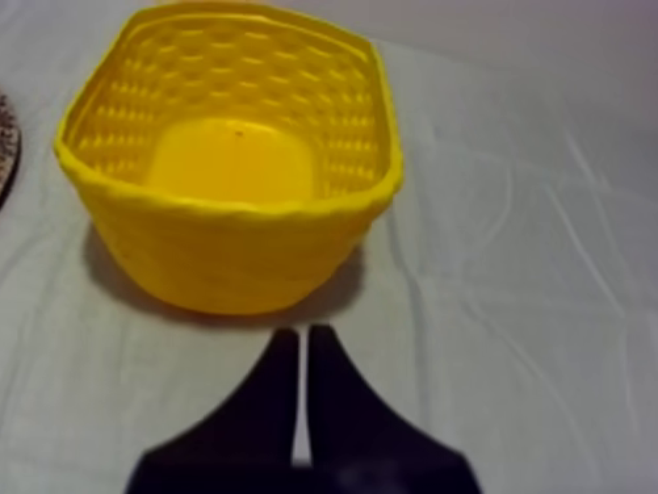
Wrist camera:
**How far does the camera sit from the spot at pixel (x=369, y=322), in mm?**
Around 320mm

**Based on this photo, what's the distance between the spot at pixel (x=445, y=80) and the spot at pixel (x=369, y=322), in mm?**
Around 361mm

**Tell me how far it is between the spot at pixel (x=38, y=126) and the spot at pixel (x=541, y=443). (in mm)**
Around 447mm

**Checking: how far is the spot at pixel (x=93, y=216) from the spot at pixel (x=575, y=457), in mm?**
Around 321mm

